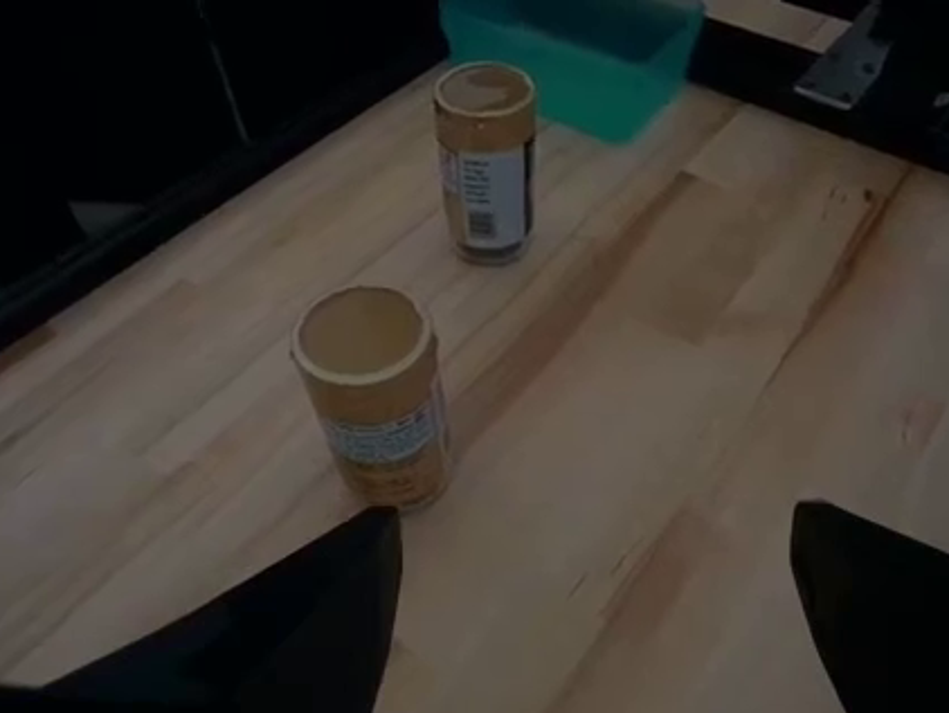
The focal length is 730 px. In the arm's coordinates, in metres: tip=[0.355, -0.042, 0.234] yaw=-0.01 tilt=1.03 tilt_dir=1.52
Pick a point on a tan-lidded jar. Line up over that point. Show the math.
Tan-lidded jar: at (365, 340)
Where the gripper would land: below the image
Gap right in the image ≈ -0.073 m
Gap up in the image ≈ 0.159 m
Image right, in the arm's axes = (cos(yaw), sin(yaw)) = (cos(-0.01), sin(-0.01)) = (1.000, -0.010)
Image up, in the arm's axes = (-sin(yaw), cos(yaw)) = (0.010, 1.000)
Move = gap right × image right + gap up × image up = -0.073 × (1.000, -0.010) + 0.159 × (0.010, 1.000) = (-0.071, 0.160) m
New position = tip + move = (0.355, -0.042) + (-0.071, 0.160) = (0.284, 0.118) m
Distance to move = √((-0.071)² + 0.160²) = 0.175 m
Lined up to begin with (within 0.02 m)? 0.175 ≥ 0.02, so no
